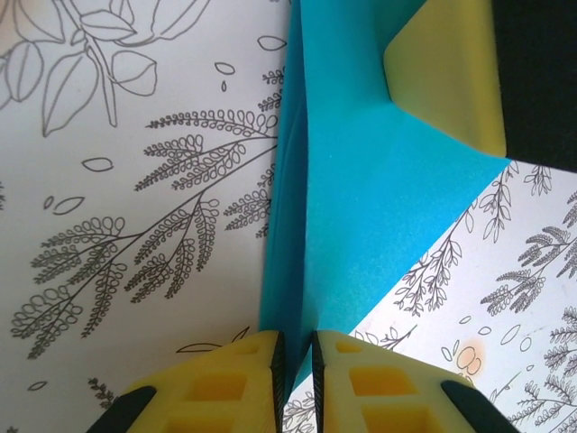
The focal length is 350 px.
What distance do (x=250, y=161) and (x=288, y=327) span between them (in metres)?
0.045

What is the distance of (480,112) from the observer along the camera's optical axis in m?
0.065

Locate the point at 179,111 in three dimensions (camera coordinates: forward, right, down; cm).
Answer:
(7.7, -2.5, -2.3)

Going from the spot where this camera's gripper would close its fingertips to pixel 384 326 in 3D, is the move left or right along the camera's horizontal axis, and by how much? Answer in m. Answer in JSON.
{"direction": "right", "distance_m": 0.027}

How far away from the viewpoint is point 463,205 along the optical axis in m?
0.114

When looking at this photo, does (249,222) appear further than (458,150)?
No

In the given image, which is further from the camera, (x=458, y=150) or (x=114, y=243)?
(x=458, y=150)

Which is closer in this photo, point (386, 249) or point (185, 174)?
point (185, 174)

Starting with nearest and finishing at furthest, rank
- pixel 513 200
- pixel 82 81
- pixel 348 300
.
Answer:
pixel 82 81
pixel 348 300
pixel 513 200

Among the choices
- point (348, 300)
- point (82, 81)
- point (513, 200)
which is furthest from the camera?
point (513, 200)

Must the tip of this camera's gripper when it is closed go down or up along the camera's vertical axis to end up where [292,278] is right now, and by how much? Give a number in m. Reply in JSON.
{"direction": "up", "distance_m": 0.018}

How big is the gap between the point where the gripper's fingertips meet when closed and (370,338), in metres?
0.027

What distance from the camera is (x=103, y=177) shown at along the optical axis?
7.4 cm

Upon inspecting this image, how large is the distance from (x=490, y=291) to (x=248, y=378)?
99 mm

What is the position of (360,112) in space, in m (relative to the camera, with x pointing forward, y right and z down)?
(0.093, 0.018, -0.028)

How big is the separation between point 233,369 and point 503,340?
0.369 feet

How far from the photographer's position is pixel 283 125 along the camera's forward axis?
0.284 ft

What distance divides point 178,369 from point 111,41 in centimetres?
6.8

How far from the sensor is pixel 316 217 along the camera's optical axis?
9.4 centimetres

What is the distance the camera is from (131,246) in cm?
7.8

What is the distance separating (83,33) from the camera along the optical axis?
2.70 inches

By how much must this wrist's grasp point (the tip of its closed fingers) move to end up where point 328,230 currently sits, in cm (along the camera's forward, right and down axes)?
(0.2, 0.8, -3.1)

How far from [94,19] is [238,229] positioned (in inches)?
2.08

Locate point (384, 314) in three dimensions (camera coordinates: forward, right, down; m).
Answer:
(0.108, 0.029, 0.030)

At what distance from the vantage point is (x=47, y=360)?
75 millimetres

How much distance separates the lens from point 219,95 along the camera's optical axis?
0.080 metres

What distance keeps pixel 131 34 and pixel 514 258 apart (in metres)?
0.138
